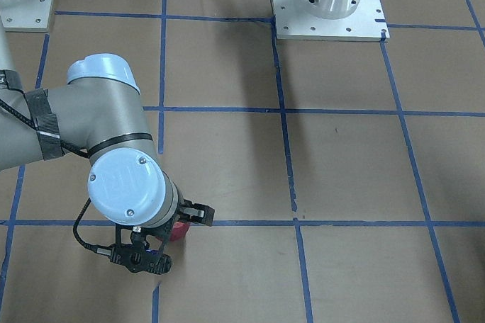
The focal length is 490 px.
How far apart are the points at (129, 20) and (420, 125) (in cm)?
64.8
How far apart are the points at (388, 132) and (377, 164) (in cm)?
7.9
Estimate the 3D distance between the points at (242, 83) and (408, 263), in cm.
45.6
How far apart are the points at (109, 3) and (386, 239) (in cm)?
75.4
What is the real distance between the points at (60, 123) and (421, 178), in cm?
68.7
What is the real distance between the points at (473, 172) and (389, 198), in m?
0.184
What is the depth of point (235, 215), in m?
0.864
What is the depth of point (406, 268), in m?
0.833
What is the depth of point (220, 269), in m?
0.819
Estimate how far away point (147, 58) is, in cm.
103.1
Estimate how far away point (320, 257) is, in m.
0.834
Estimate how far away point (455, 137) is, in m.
0.975
